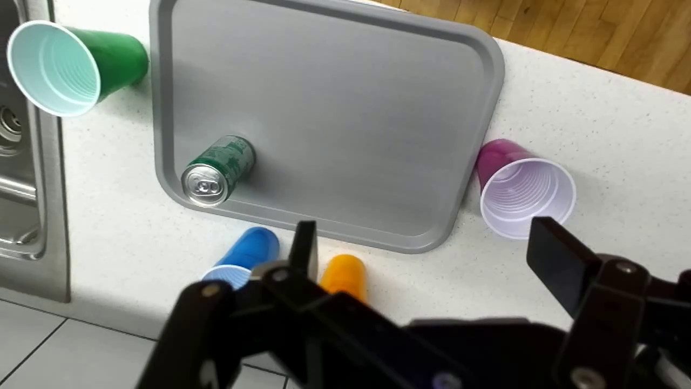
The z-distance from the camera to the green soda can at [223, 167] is 17.3 inches.
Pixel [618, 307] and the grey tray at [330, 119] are 17.2 inches apart.
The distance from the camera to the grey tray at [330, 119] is 19.7 inches.
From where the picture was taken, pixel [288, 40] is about 18.3 inches away.
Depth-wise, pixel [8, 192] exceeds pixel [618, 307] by 24.9 inches.
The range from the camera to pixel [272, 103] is 19.7 inches.
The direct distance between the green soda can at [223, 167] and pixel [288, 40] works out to 6.6 inches.
